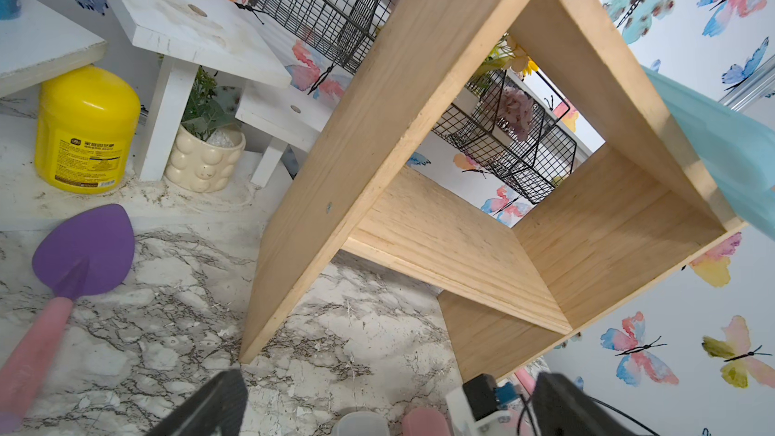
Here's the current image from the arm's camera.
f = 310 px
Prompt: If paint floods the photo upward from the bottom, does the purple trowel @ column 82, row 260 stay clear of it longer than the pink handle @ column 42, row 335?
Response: yes

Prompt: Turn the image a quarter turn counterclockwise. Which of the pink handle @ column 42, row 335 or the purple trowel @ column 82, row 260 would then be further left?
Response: the purple trowel

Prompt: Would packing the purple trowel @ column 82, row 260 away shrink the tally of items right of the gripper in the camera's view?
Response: no

